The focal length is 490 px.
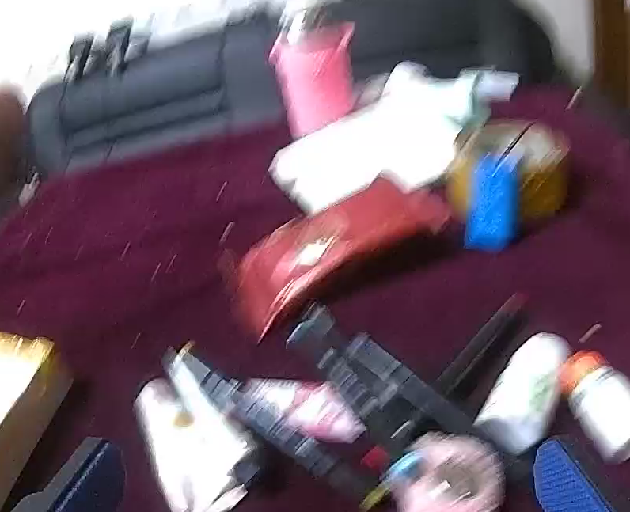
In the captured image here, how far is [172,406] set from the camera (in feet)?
0.969

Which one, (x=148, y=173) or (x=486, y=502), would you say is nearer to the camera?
(x=486, y=502)

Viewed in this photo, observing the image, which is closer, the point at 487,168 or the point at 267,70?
the point at 487,168

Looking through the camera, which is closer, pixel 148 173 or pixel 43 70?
pixel 148 173

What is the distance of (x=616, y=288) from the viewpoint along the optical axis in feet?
0.997

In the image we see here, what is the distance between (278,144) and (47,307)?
359 mm

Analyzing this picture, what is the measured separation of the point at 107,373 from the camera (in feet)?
1.181

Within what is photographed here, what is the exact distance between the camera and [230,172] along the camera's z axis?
23.84 inches

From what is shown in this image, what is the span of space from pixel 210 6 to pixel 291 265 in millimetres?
1511

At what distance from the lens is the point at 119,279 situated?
0.468m

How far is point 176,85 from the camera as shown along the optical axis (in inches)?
57.46

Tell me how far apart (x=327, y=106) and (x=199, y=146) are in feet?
0.787

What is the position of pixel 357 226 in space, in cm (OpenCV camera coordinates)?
(3.2, -2.2, 36.6)

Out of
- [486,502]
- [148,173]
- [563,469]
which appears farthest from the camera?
[148,173]

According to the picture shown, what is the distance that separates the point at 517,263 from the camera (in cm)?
35.3

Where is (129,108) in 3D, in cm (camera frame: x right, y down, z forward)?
(-61.6, -50.0, 150.2)

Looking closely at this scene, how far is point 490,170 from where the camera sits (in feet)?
1.161

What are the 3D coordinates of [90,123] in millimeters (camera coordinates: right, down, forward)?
(-776, -471, 1534)

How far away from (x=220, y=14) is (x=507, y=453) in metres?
1.705

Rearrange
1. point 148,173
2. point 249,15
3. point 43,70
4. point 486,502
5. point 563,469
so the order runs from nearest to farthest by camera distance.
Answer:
point 563,469
point 486,502
point 148,173
point 249,15
point 43,70

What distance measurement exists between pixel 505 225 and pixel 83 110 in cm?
157.1

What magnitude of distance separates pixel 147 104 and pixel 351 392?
1.467 metres

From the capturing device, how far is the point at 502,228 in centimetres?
36.2
